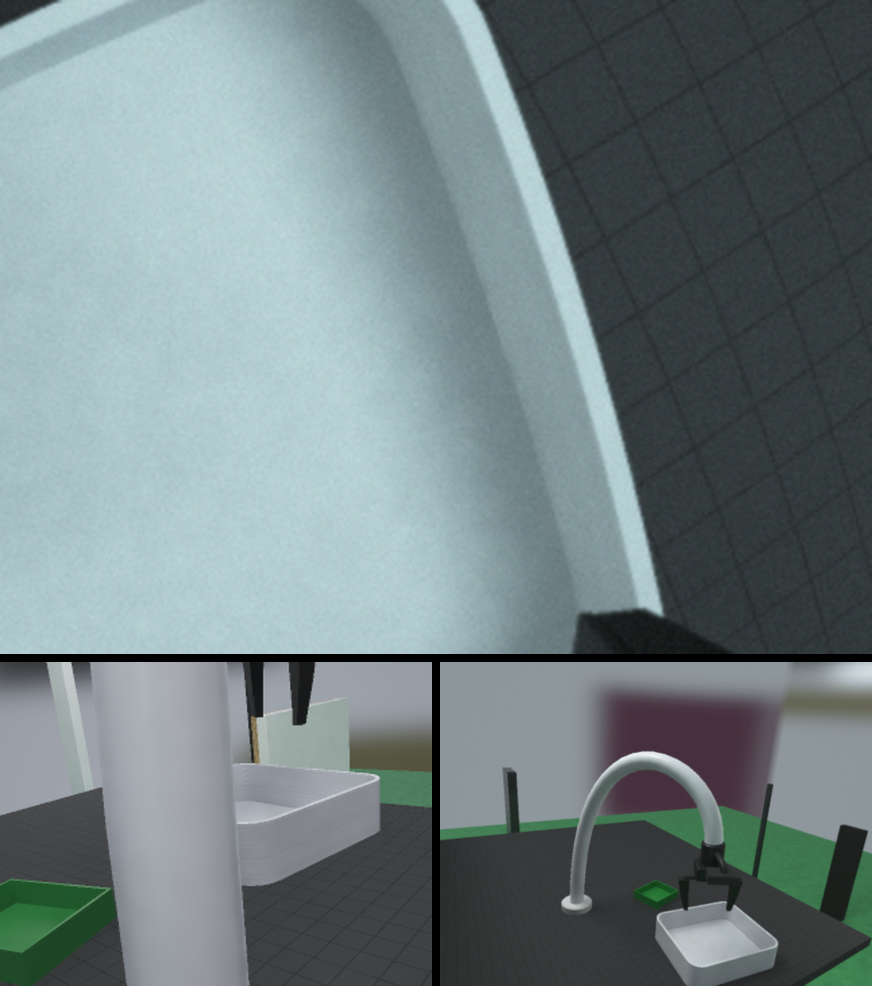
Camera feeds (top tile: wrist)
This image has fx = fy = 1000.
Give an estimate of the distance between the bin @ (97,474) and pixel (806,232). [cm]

20.6

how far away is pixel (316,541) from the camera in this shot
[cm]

25.3

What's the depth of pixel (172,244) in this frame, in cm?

22.8

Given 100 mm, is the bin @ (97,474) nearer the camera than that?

No.

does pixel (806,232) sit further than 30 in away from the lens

No.

